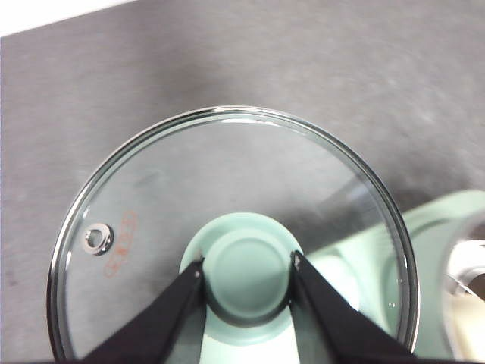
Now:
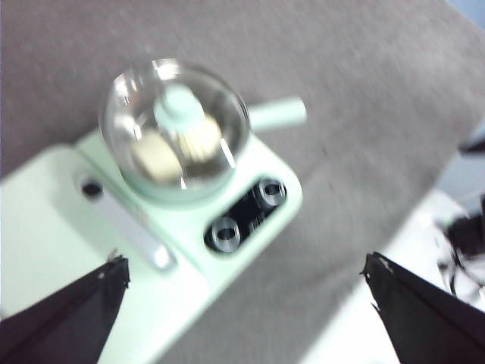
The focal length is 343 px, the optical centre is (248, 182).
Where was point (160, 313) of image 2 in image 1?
out of view
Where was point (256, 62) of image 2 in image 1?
out of view
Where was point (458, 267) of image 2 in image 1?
out of view
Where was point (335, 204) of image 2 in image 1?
out of view
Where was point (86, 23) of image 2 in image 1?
[361, 64]
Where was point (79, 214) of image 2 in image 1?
out of view
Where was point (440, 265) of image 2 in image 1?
out of view
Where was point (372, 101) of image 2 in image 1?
out of view
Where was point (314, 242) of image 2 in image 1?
out of view
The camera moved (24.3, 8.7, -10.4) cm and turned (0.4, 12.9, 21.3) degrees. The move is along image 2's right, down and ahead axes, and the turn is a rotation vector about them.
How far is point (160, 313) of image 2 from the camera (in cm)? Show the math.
Match in image 1: out of view, so can't triangulate
Depth by eye ≈ 35.8 cm
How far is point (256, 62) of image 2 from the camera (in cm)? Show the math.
Match in image 1: out of view, so can't triangulate
Depth by eye ≈ 60.0 cm
